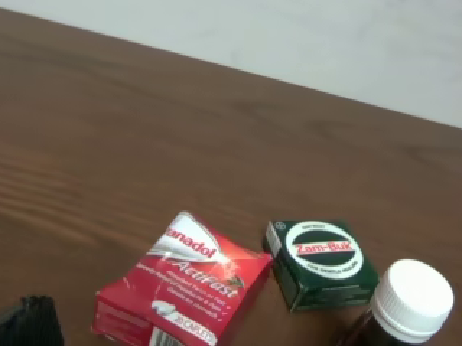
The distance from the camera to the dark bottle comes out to 19.5 cm.
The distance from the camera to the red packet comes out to 25.8 cm.
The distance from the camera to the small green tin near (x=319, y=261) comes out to 32.6 cm.
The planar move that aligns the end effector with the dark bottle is 5.1 cm to the right and 8.2 cm down.
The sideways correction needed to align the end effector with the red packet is 4.7 cm to the left.
